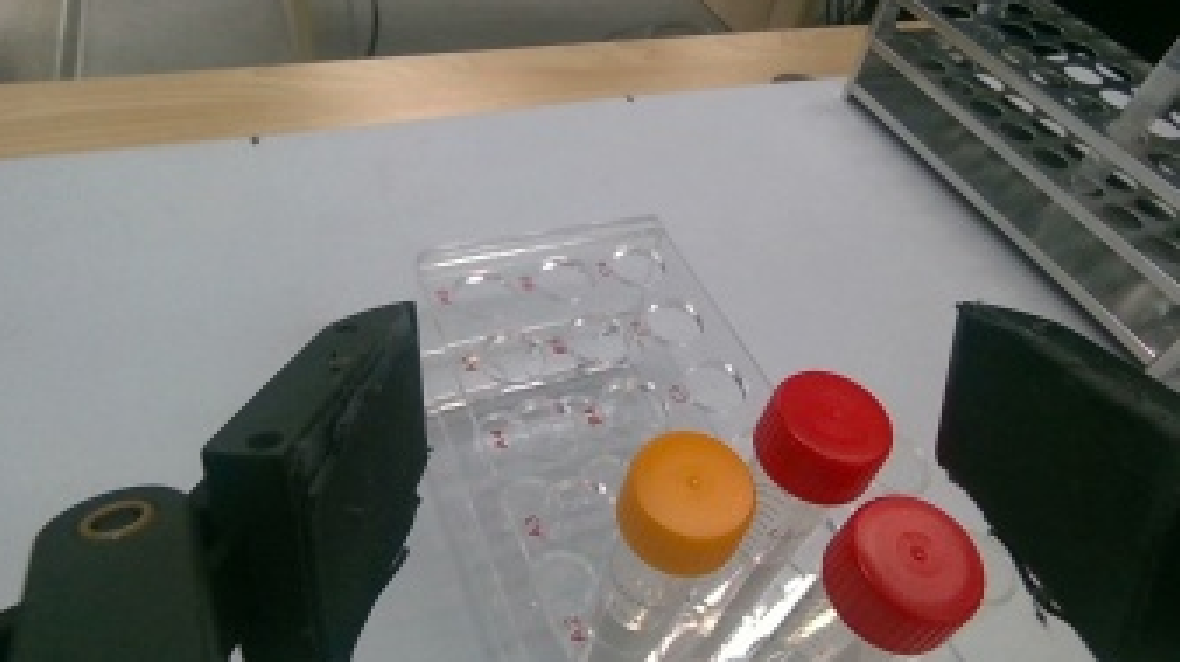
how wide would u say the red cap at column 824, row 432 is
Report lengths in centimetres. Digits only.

2.0

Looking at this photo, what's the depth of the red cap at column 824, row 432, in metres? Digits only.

0.122

